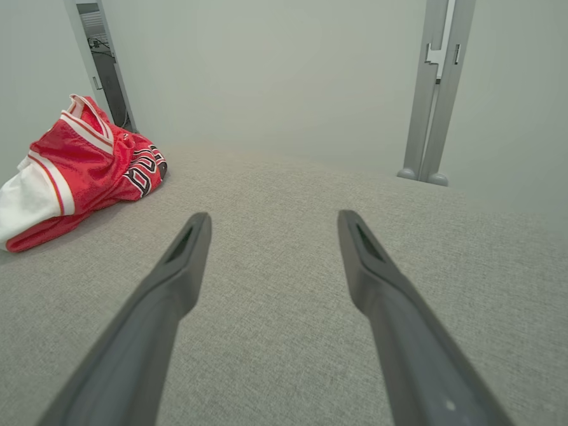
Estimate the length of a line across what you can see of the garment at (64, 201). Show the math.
True size ≈ 21.2 cm
Edges: (25, 249), (124, 129)
Apparent size = √((124 − 25)² + (249 − 129)²) = 156 px
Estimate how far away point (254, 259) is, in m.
0.292
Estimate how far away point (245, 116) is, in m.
0.914
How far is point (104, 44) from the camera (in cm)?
109.3
